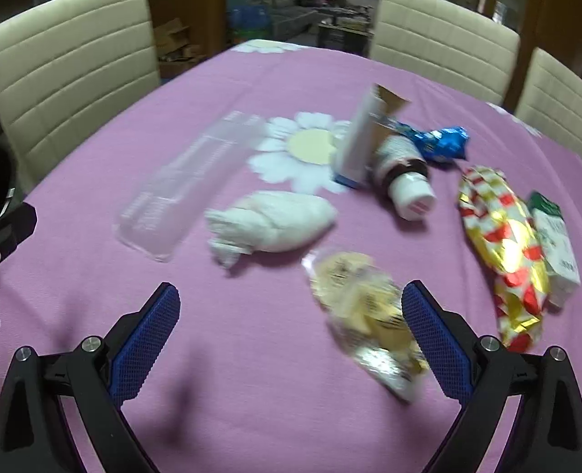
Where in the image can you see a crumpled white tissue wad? x=269, y=223
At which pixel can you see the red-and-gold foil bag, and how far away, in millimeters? x=505, y=246, 165 millimeters
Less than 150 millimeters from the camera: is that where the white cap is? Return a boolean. False
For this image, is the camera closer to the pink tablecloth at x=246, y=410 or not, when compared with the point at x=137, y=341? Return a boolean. False
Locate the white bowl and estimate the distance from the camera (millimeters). White bowl not found
